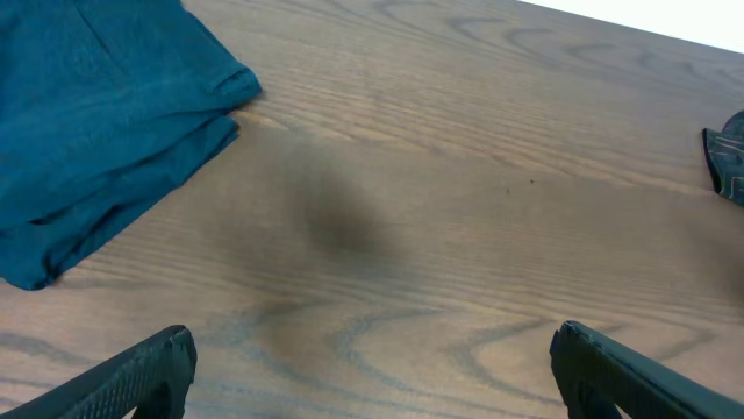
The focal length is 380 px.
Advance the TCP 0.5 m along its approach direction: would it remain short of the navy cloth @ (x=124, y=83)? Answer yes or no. No.
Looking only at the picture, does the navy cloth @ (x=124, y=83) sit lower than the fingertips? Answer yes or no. No.
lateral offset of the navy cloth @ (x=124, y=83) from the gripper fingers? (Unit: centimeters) 24.0 cm to the left.
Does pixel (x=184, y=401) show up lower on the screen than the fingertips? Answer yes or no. Yes.
